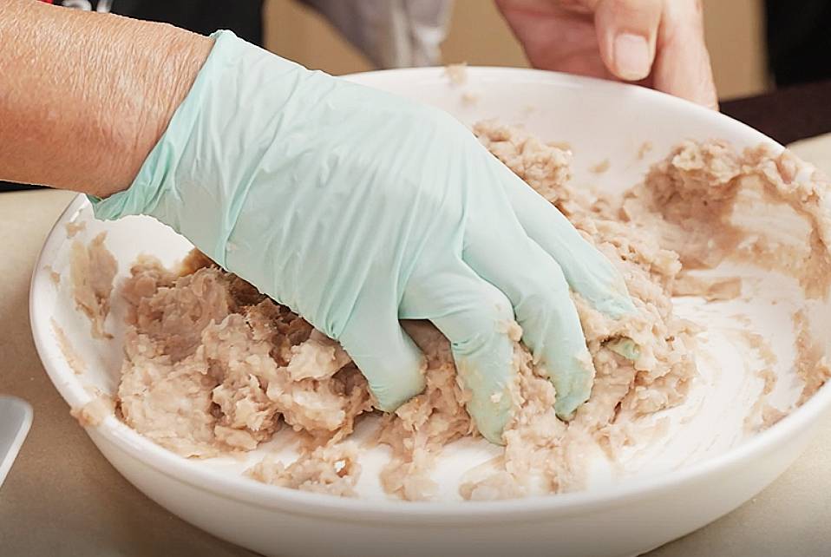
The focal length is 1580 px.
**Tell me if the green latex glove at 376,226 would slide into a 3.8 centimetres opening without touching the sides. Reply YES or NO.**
NO

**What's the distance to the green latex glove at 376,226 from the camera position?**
Depth: 59.3 centimetres.

